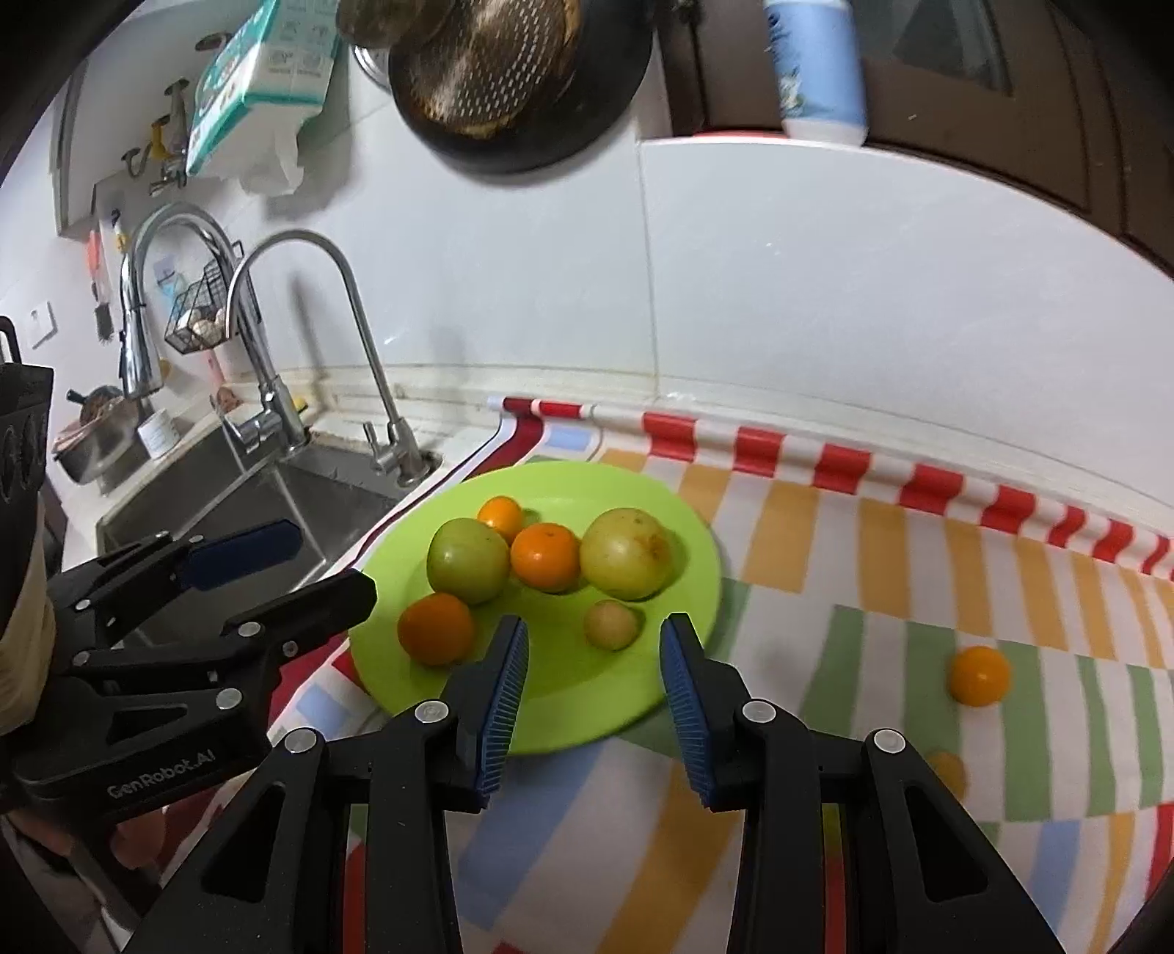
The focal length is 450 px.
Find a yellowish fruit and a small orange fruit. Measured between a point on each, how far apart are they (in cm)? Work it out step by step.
Yellowish fruit: at (613, 624), depth ~ 21.4 cm
Small orange fruit: at (544, 555), depth ~ 24.3 cm
Gap in the image plane ~ 4.8 cm
Depth gap = 24.3 - 21.4 = 2.9 cm
Total distance = sqrt(gap in the image plane**2 + depth gap**2) = sqrt(4.8**2 + 2.9**2) = 5.6 cm
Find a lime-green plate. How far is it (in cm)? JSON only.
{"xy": [580, 693], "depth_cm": 19.9}
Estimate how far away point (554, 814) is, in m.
0.162
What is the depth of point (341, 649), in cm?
24.1
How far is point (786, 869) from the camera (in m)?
0.042
